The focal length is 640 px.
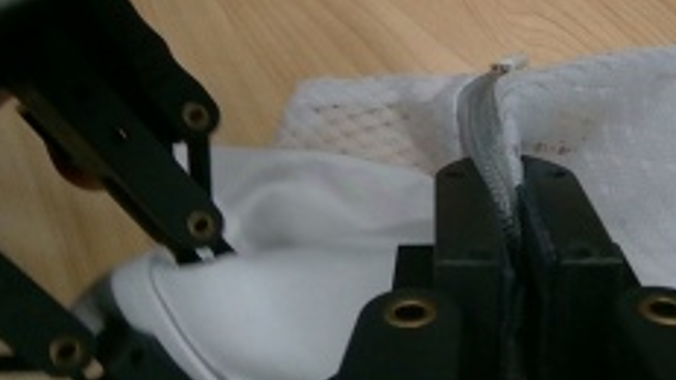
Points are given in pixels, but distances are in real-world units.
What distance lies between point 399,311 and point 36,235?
205mm

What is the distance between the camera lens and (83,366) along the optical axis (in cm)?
11.8

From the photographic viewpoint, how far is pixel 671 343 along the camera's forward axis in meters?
0.059

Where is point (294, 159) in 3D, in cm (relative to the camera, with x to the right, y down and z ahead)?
(-1.5, -1.1, 23.4)

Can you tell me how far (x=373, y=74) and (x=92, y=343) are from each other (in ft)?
0.527

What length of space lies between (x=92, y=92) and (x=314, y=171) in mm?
119

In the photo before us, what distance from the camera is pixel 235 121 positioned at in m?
0.252

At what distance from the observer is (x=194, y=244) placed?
0.115 m

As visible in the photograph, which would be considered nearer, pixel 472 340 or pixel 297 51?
pixel 472 340

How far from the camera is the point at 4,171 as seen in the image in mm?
258

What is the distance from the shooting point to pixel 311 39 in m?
0.265

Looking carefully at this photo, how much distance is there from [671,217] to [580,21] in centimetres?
9.5

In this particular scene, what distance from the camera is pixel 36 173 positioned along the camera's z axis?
0.839 feet

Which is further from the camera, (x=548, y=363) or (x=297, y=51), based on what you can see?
(x=297, y=51)

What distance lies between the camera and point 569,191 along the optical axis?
9.1cm

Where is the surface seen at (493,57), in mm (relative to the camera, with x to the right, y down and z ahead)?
(62, -53, 247)

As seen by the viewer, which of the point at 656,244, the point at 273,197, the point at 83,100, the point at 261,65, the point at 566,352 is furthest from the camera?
the point at 261,65

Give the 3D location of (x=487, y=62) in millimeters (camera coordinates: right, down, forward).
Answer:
(60, -51, 247)

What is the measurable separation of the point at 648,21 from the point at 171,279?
21.9 centimetres

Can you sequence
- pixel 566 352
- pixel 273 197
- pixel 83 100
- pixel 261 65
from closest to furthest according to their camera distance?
pixel 566 352
pixel 83 100
pixel 273 197
pixel 261 65

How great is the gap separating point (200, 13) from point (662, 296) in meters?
0.249

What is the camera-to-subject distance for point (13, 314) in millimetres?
113

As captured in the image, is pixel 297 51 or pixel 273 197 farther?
pixel 297 51
